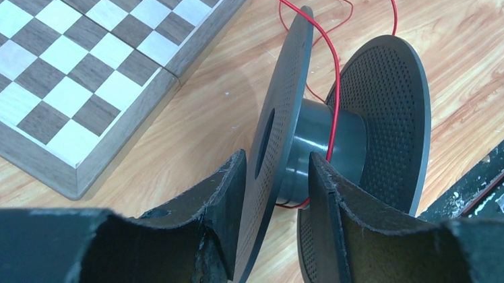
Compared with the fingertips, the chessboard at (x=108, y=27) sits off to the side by 17.1 cm left.
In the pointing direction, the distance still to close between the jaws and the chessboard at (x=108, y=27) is 17.8 cm.
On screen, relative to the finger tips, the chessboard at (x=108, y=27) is higher.
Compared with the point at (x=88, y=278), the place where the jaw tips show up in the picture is higher.
